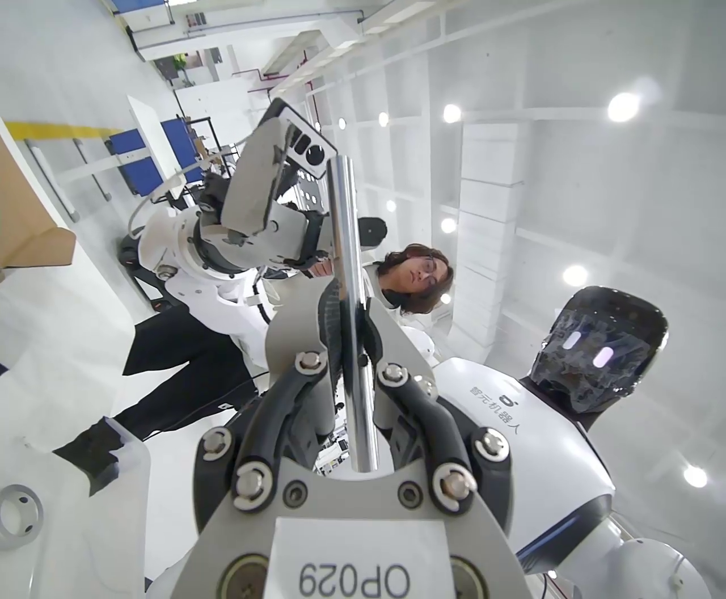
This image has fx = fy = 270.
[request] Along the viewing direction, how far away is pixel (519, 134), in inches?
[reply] It's about 117.3 inches away.
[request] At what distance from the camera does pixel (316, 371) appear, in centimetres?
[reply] 8.7 centimetres, roughly.
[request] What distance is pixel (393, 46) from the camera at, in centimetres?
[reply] 402.2 centimetres, roughly.
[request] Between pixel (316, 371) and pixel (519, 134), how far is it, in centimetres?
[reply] 398.2 centimetres or so.
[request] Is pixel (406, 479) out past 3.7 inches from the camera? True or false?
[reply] False.
